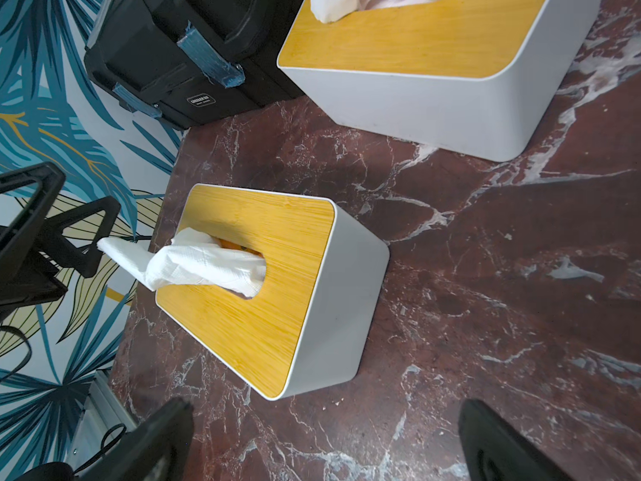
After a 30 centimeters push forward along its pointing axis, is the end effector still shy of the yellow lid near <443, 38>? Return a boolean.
False
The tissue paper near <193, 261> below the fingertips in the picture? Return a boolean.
False
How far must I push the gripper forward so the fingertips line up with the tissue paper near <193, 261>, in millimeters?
121 millimeters
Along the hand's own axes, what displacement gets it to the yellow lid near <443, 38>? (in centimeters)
Right 7.0 centimeters, then up 11.7 centimeters, then forward 13.9 centimeters
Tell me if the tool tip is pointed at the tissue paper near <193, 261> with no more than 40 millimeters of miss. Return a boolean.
False
